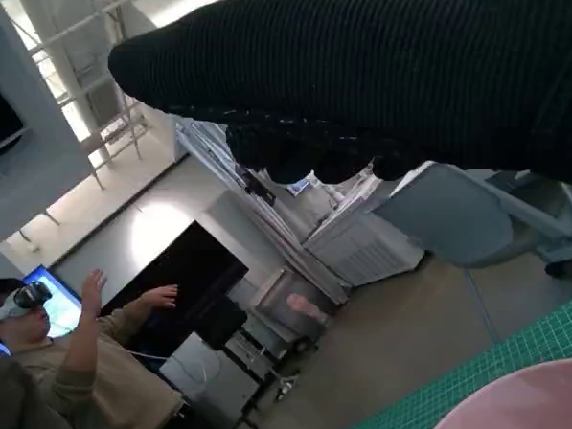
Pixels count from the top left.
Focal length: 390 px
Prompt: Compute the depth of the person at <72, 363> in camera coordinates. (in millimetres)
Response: Close to 1007 millimetres.

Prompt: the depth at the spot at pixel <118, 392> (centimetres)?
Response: Maybe 116 centimetres.

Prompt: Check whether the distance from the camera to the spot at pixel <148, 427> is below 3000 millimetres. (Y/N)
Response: Y

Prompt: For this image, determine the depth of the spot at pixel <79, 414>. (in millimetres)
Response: About 1060 millimetres.

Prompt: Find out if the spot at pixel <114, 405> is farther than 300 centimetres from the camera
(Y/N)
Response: N

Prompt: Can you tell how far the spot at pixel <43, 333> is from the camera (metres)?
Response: Maybe 1.19 metres.

